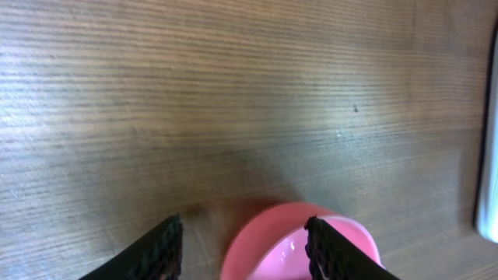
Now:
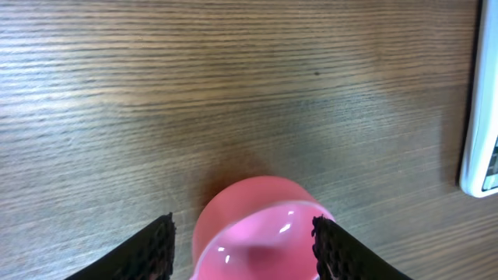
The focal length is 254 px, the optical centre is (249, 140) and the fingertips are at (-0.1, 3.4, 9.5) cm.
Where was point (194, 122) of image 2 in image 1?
[233, 156]
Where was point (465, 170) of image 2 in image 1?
[484, 214]
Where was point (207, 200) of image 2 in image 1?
[232, 236]
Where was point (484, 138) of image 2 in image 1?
out of view
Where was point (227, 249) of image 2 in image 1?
out of view
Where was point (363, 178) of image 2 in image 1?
[393, 220]
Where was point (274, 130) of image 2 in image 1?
[312, 167]
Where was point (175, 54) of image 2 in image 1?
[220, 80]
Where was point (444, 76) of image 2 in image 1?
[463, 120]
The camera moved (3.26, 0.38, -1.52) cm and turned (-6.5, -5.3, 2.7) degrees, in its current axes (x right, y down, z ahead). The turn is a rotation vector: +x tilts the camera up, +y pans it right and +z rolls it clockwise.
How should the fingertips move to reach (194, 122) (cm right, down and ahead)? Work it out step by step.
In image 1: (233, 156)
Lens distortion: small
Corrected for the turn = (233, 156) rotated by (6.5, 5.3, -2.7) degrees = (257, 127)
Parallax in x = 257 - 194 = 63 px
Pixels from centre = 257 - 249 = 8 px
Depth = (focal length * move right - pixels from centre * move ahead) / parallax = (254 * 3.26 - 8 * (-1.52)) / 63 = (828.04 - (-12.16)) / 63 = 840.2 / 63 = 13.3 cm
Right of the camera = (x - centre x) * depth / focal length = (194 - 249) * 13.3 / 254 = -2.9 cm
Down from the camera = (y - centre y) * depth / focal length = (122 - 140) * 13.3 / 254 = -0.9 cm
Offset = (right, down, depth) - fingertips = (-2.9, -0.9, 13.3) - (-0.1, 3.4, 9.5) = (-2.8, -4.3, 3.8) cm
Between the fingers? no
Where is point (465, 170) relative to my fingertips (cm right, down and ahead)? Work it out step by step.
In image 1: (484, 214)
Lens distortion: small
Corrected for the turn = (484, 214) rotated by (6.5, 5.3, -2.7) degrees = (528, 177)
Parallax in x = 528 - 465 = 63 px
Pixels from centre = 528 - 249 = 279 px
Depth = (focal length * move right - pixels from centre * move ahead) / parallax = (254 * 3.26 - 279 * (-1.52)) / 63 = (828.04 - (-424.08)) / 63 = 1252.12 / 63 = 19.9 cm
Right of the camera ~ 17.3 cm
Down from the camera ~ 2.4 cm
Offset = (right, down, depth) - fingertips = (17.3, 2.4, 19.9) - (-0.1, 3.4, 9.5) = (17.4, -1.0, 10.4) cm
Between the fingers? no
